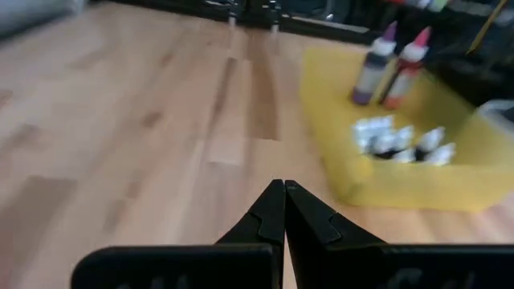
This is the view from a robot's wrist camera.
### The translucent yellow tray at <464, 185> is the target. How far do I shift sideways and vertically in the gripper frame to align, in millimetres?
180 mm to the right, 63 mm down

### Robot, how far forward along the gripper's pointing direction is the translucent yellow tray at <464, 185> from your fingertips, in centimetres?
Approximately 11.5 cm

